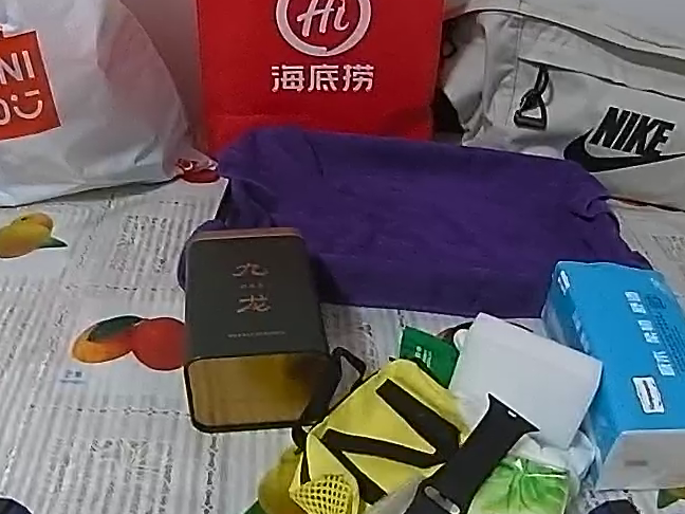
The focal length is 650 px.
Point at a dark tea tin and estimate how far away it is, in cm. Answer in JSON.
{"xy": [254, 342], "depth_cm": 34.7}
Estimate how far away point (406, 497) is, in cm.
31.1
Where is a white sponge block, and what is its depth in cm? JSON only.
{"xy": [523, 384], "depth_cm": 35.0}
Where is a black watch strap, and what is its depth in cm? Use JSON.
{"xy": [465, 474], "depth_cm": 31.3}
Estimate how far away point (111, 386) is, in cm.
40.1
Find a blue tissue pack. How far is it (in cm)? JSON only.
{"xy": [640, 368], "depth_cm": 34.5}
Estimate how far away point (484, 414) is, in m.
0.341
